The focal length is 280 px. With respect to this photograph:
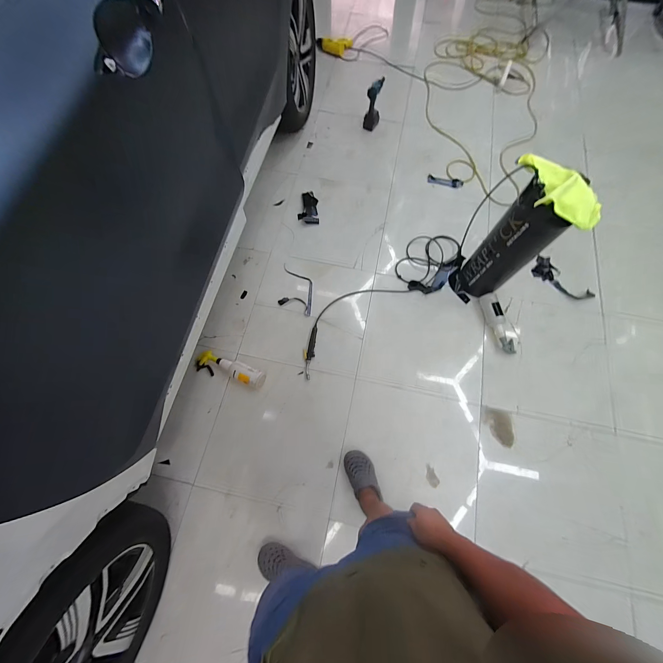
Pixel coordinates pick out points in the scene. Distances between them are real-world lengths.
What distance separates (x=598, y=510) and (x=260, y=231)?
2.054 meters

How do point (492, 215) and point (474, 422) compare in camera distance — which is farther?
point (492, 215)

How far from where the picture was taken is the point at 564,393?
131.7cm

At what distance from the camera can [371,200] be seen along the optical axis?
171.8cm

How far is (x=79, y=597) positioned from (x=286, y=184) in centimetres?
192.4

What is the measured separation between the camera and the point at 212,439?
1.295m

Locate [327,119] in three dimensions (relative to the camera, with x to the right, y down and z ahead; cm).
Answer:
(-2.4, -144.7, 191.2)

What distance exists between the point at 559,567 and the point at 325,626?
4.467ft

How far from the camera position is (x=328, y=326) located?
144.7 cm

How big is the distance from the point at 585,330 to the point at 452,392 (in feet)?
2.457

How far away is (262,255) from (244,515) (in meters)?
1.266

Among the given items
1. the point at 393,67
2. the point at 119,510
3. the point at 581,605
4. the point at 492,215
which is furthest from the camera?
the point at 393,67

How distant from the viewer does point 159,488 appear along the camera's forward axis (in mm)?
1225

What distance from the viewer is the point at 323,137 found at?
186.9 centimetres

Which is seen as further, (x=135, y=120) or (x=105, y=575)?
(x=105, y=575)

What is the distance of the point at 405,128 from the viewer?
1884 mm

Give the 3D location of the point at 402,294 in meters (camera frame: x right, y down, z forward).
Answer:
(0.383, -0.197, 1.510)

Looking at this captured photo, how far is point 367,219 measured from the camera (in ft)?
5.509

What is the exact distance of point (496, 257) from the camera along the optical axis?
3.964ft

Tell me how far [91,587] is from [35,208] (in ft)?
3.141

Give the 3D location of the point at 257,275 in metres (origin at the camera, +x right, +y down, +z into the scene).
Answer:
(-0.400, -0.305, 1.525)

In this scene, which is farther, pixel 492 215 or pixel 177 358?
pixel 492 215

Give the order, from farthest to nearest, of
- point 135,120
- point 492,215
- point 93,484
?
point 492,215 → point 93,484 → point 135,120
